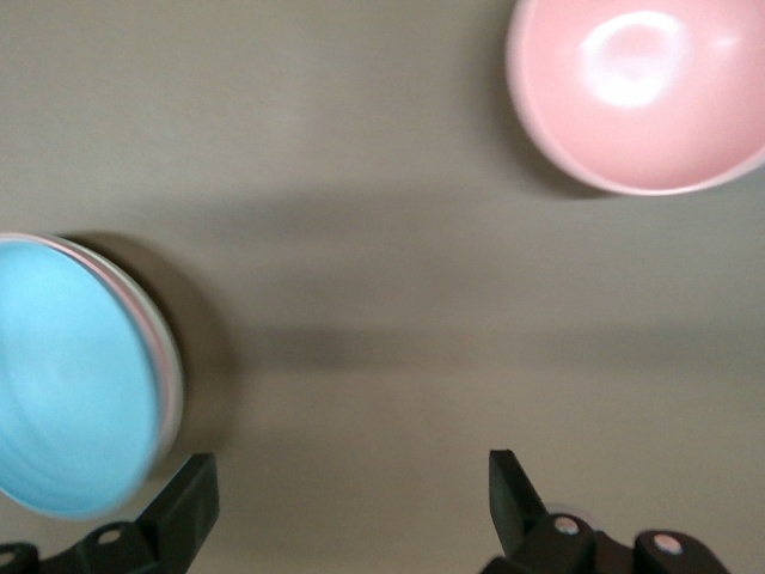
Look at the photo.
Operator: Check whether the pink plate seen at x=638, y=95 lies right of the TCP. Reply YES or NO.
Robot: YES
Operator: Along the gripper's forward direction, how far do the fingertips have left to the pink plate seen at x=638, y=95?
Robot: 103 millimetres
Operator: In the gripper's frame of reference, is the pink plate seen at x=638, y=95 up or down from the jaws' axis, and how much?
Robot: 154 millimetres up
